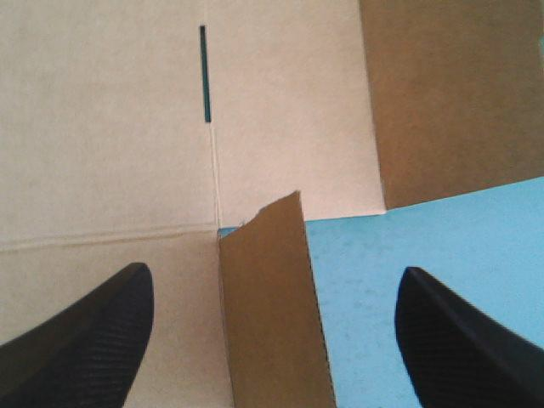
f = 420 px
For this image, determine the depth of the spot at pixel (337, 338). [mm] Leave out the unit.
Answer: 242
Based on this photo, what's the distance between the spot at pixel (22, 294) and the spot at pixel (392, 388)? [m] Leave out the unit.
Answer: 0.205
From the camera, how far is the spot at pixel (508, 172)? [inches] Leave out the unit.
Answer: 7.8
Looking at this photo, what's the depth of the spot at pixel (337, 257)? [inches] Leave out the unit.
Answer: 9.9
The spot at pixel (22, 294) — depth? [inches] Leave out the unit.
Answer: 8.2
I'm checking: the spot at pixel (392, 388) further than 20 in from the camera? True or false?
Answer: false
